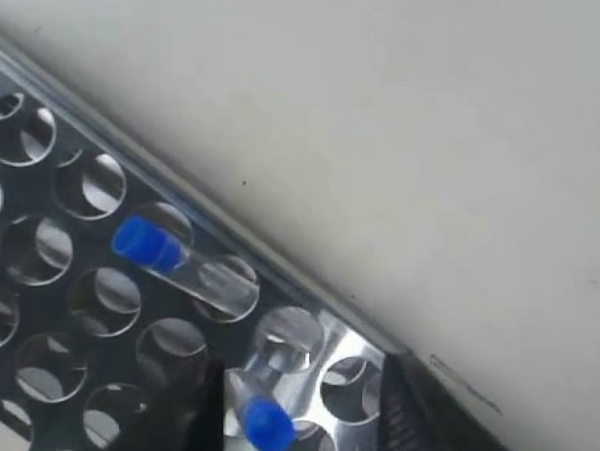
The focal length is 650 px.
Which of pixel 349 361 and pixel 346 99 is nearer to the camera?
pixel 349 361

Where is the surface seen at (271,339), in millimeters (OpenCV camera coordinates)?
(-9, 36, 205)

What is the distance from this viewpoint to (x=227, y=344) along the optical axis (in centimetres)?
20.4

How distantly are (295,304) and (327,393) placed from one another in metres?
0.03

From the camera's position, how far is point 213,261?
20.1 cm

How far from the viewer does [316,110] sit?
0.942 ft

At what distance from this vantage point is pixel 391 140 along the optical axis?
290 millimetres

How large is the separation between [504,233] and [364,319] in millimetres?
75

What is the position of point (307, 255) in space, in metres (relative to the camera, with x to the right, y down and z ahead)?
(0.003, 0.014, 0.290)

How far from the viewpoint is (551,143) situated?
0.29 meters

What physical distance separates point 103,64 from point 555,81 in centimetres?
19.8

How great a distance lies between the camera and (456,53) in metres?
0.29

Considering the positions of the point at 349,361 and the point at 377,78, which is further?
the point at 377,78

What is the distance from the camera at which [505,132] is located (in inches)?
11.49

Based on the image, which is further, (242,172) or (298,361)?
(242,172)

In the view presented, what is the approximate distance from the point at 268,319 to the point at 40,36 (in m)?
0.17

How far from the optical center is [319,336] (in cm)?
20.5

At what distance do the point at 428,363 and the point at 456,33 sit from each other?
0.15 m

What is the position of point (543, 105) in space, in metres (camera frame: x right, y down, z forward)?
(0.109, -0.054, 0.292)

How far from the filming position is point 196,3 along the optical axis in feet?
0.93

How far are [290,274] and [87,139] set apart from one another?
0.07 meters
